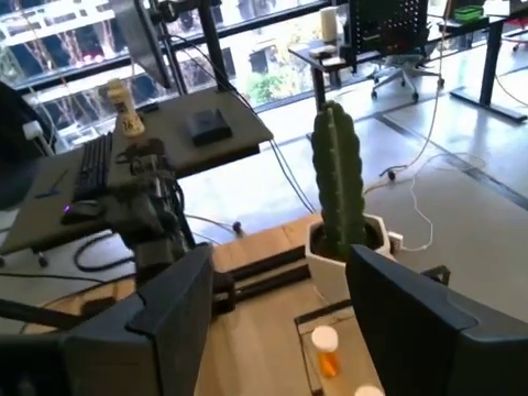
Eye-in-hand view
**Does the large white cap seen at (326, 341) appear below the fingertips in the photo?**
yes

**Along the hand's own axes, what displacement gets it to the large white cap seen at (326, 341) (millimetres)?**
65 right, 209 down and 194 forward

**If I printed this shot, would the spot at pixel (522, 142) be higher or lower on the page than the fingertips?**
higher

